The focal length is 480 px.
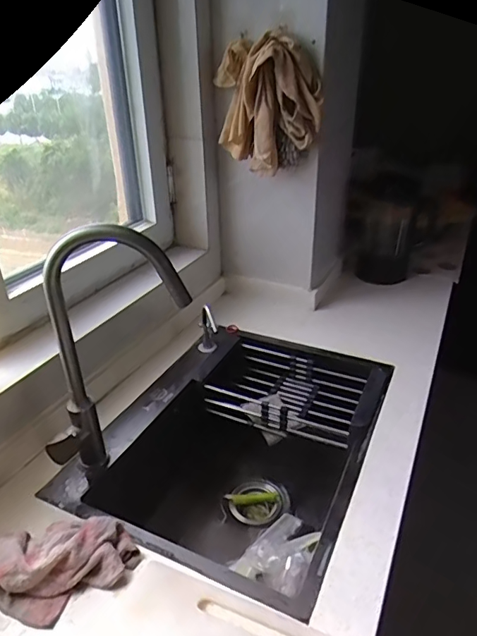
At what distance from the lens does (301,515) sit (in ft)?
3.380

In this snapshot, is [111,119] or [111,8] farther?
[111,119]

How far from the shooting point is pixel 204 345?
1.216 meters

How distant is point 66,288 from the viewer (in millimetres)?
1103

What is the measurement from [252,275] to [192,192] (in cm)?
30.3

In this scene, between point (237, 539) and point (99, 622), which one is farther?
point (237, 539)

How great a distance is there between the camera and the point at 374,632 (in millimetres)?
590

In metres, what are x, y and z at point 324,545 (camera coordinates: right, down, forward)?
(0.128, 0.338, 0.709)

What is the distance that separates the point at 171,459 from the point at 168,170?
809 mm

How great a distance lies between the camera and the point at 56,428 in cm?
93.0

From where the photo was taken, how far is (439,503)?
1643 mm

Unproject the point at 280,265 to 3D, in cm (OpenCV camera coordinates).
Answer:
(12.3, -15.4, 140.2)

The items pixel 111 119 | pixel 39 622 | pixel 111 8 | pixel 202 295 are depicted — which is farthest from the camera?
pixel 202 295

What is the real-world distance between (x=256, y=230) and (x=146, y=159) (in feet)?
1.157

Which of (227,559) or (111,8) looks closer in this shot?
(227,559)

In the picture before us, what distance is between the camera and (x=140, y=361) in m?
1.144

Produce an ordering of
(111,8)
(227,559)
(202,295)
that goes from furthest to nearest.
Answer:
(202,295), (111,8), (227,559)

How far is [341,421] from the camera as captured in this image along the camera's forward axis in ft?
3.573

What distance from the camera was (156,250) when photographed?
2.175ft

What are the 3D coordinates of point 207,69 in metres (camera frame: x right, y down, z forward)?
(-0.077, -0.625, 1.200)

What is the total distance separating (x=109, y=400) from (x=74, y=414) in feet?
0.958

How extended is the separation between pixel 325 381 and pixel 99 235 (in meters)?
0.719

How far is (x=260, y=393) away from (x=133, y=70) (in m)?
0.852
